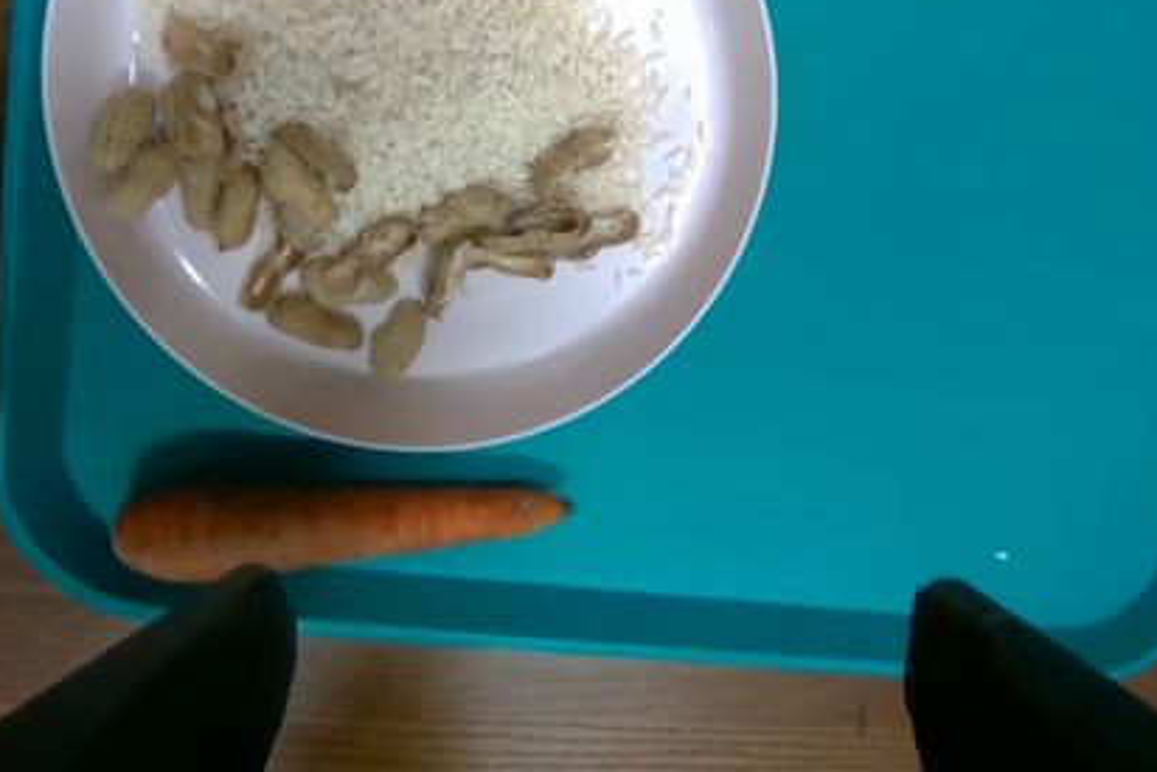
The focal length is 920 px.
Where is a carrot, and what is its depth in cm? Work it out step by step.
Position in the image: (192, 531)
Endpoints: (116, 539), (559, 520)
Span in pixels = √((559 − 116)² + (539 − 520)²) = 443 px
Actual span ≈ 12.5 cm
Depth = focal length × actual span / span in pixels = 920 × 12.5 / 443 = 26.0 cm
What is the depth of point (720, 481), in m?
0.302
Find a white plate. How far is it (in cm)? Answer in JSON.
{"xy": [540, 346], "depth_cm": 27.5}
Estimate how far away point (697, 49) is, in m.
0.258
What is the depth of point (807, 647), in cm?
31.4
